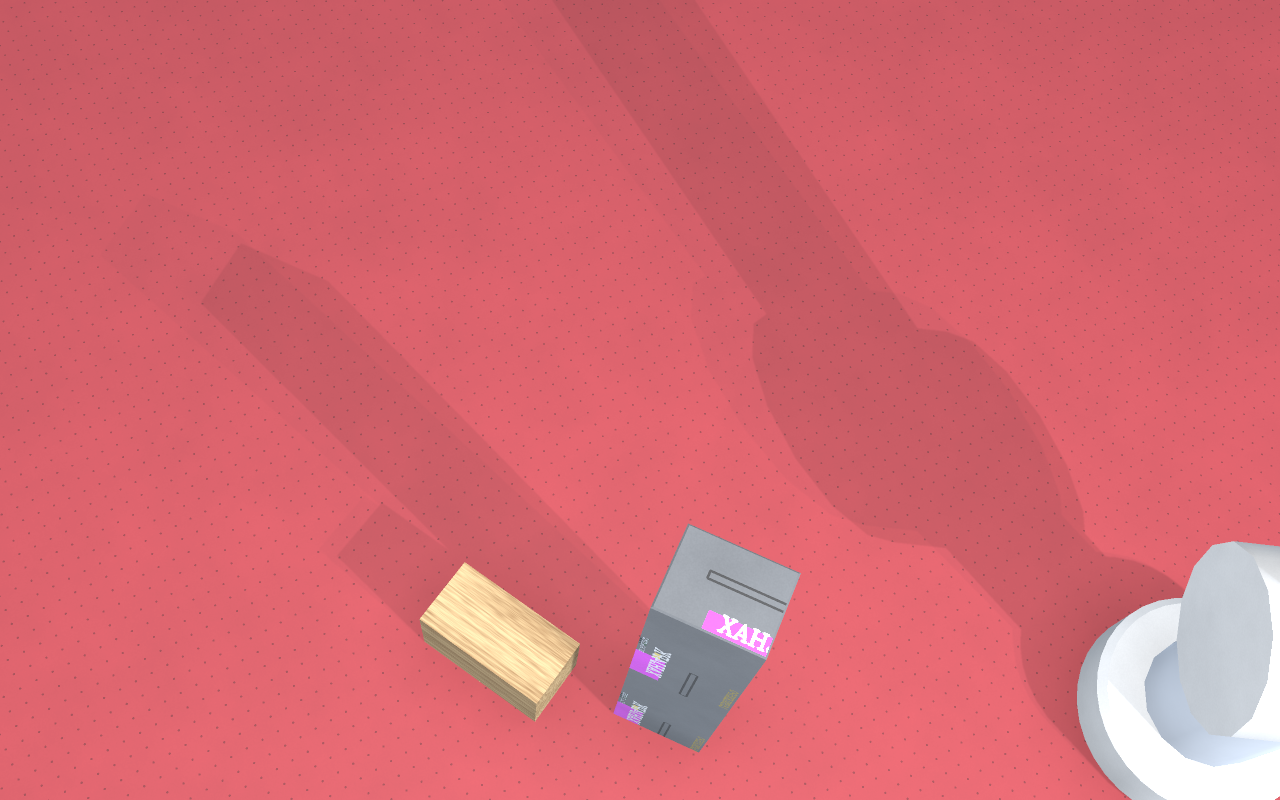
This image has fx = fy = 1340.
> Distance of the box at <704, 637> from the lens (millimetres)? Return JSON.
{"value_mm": 519}
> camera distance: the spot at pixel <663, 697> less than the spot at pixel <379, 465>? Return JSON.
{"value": true}
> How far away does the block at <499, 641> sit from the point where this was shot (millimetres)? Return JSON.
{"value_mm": 663}
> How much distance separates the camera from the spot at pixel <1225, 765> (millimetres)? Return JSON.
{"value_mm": 679}
